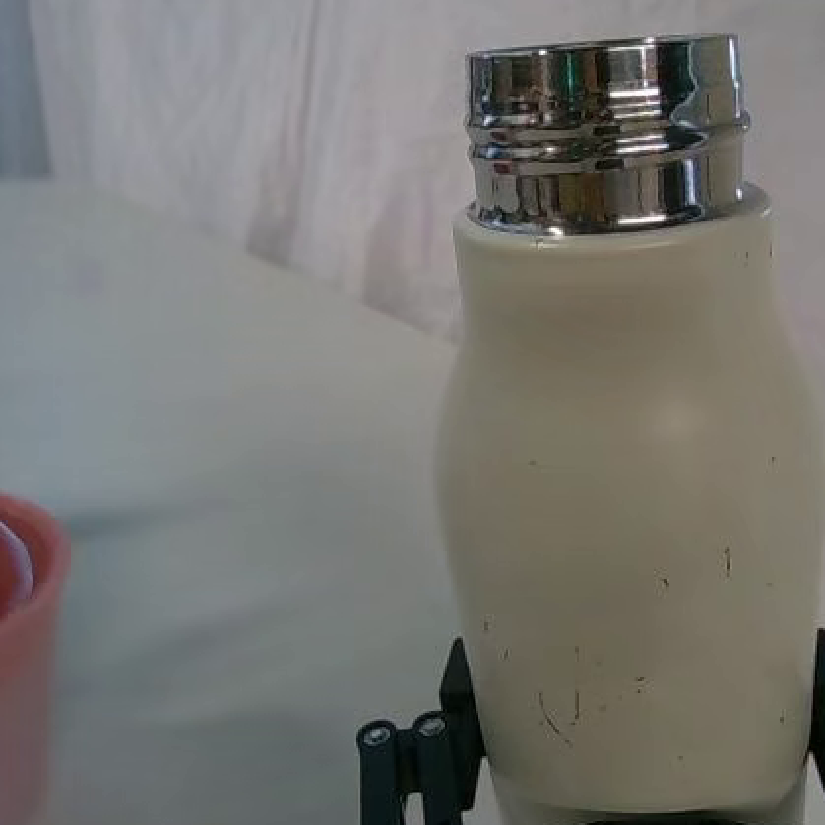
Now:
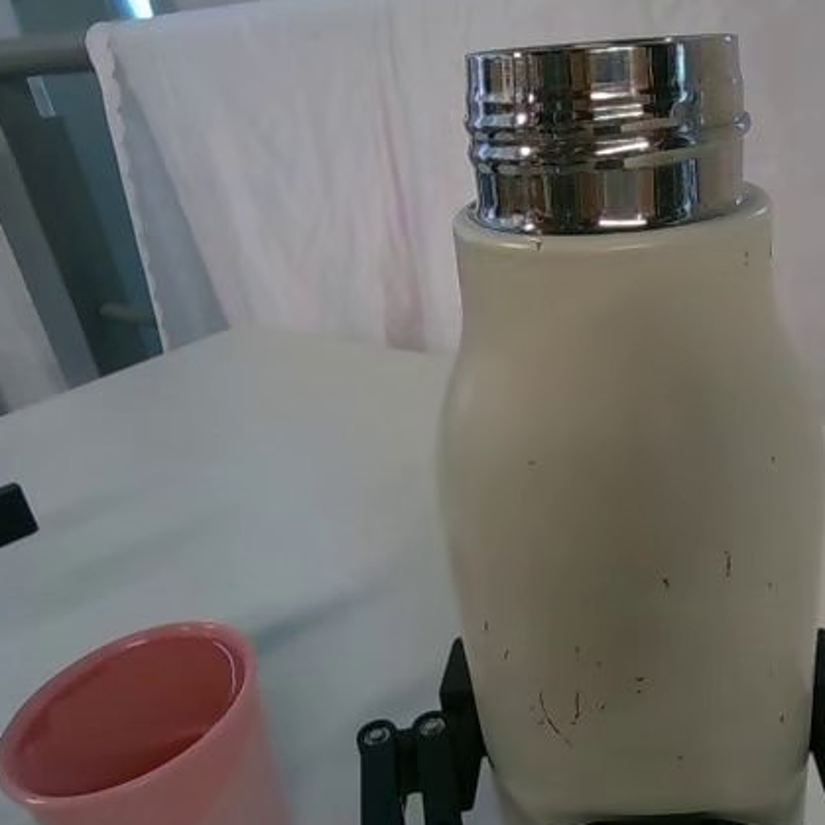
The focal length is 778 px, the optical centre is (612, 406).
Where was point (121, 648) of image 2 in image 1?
out of view
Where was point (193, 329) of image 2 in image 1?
[5, 160]
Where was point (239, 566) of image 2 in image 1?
[26, 443]
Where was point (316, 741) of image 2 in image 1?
[93, 660]
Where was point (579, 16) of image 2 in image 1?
out of view
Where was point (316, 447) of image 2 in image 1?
[145, 336]
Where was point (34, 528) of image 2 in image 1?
out of view
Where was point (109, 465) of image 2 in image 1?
out of view
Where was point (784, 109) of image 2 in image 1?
hidden
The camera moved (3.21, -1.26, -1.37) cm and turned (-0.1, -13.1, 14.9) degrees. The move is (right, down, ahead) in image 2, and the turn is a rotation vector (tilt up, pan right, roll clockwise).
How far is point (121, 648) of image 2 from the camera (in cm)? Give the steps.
Same point in image 1: out of view, so can't triangulate
Depth by eye ≈ 24.6 cm
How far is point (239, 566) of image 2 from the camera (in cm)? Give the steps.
Same point in image 1: (26, 443)
Lens distortion: too large to triangulate
Depth by eye ≈ 42.6 cm
